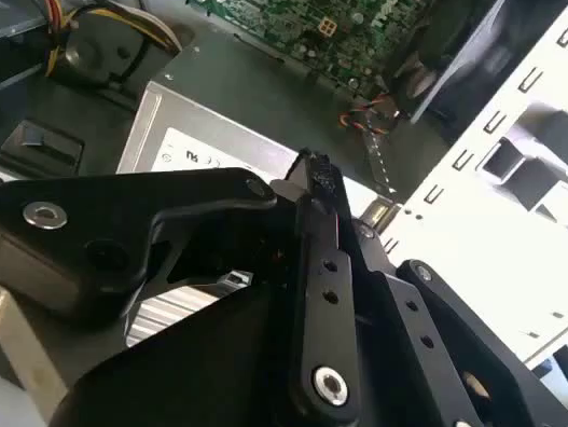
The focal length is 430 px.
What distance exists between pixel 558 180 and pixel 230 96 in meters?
0.29

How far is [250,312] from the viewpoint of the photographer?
8.2 cm

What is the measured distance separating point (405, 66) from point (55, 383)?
0.24 meters

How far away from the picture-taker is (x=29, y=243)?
66 millimetres

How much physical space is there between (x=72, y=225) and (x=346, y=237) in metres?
0.07

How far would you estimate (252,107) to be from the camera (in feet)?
0.77

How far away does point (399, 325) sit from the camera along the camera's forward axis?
0.273 ft

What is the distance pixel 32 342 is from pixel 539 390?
92mm

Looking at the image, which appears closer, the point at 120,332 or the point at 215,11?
the point at 120,332

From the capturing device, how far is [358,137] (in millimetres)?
285

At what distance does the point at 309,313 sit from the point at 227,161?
0.512ft

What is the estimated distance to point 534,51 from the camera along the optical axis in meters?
0.17

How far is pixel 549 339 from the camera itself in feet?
1.69

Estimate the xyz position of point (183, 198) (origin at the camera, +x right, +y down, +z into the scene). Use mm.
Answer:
(-21, -3, 93)

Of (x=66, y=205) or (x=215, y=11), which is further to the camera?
(x=215, y=11)

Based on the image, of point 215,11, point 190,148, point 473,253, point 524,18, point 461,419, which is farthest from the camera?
point 473,253

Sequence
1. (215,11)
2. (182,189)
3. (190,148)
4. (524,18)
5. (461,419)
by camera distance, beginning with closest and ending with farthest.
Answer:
(461,419), (182,189), (524,18), (190,148), (215,11)

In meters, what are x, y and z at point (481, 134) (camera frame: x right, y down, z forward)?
(0.091, -0.036, 0.190)

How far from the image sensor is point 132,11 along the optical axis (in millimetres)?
316

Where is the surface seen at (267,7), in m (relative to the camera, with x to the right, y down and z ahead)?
(-0.012, -0.152, 0.308)

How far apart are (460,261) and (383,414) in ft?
1.37

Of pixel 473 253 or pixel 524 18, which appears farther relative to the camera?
pixel 473 253

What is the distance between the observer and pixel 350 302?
0.276ft
